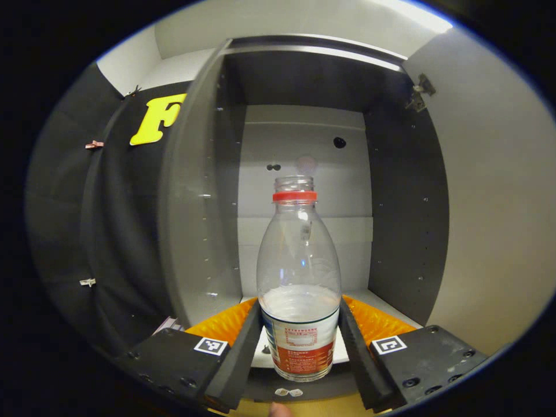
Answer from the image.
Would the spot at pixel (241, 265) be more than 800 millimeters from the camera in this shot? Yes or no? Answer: No.
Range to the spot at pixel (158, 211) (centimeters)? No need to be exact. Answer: Maybe 16 centimeters.
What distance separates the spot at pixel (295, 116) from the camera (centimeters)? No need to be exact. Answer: Approximately 48 centimeters.
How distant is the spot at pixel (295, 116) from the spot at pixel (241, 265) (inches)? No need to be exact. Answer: Around 20 inches.
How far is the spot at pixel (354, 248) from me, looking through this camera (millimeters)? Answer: The camera is 458 millimeters from the spot at pixel (354, 248).
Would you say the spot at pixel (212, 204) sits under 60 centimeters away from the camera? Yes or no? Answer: Yes.
